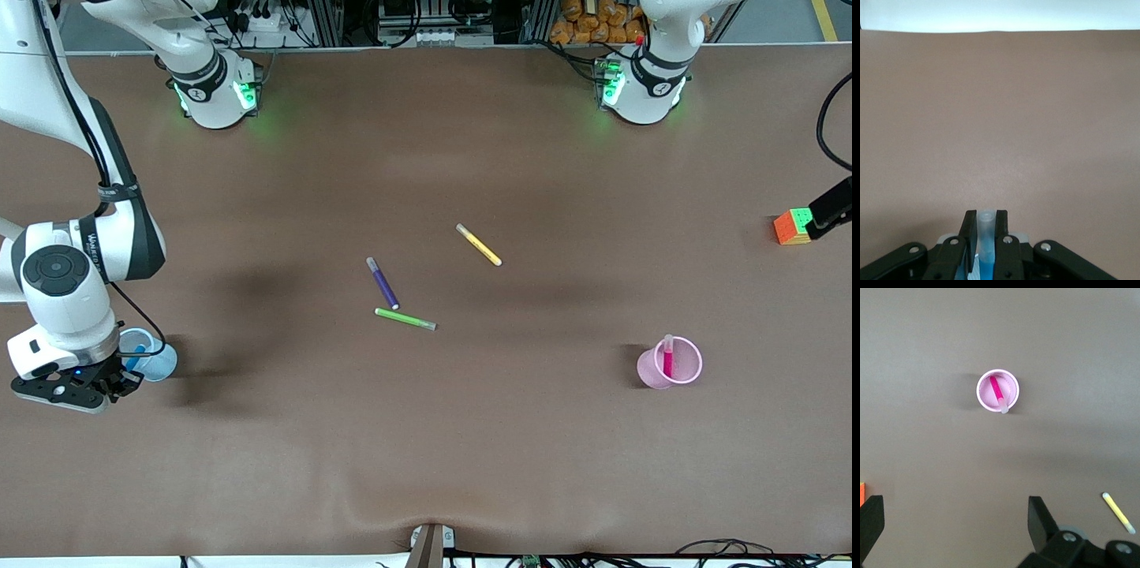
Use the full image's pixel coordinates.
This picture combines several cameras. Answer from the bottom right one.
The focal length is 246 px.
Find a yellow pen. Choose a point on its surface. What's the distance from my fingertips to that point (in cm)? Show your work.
Where the fingertips would meet: at (956, 511), depth: about 16.4 cm
Yellow pen: at (1118, 511), depth: about 63.1 cm
Ahead = object depth - fingertip depth = 63.1 - 16.4 = 46.7 cm
Right of the fingertips: about 39.2 cm
Down from the fingertips: about 18.0 cm
Distance = sqrt(ahead^2 + right^2 + down^2) = sqrt(46.7^2 + 39.2^2 + 18.0^2) = 63.6 cm
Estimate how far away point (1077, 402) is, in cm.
61.4
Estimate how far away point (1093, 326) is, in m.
0.594
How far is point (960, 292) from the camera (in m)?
0.593
